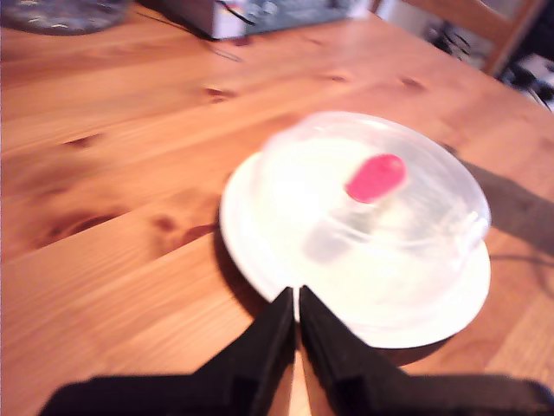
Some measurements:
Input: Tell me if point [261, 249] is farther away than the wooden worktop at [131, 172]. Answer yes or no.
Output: No.
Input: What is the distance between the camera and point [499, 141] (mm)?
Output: 460
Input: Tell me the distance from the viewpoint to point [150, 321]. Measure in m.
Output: 0.228
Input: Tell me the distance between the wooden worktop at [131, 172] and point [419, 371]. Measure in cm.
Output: 25.1
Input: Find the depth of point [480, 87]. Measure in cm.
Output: 56.1
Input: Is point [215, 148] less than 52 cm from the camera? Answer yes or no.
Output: Yes.
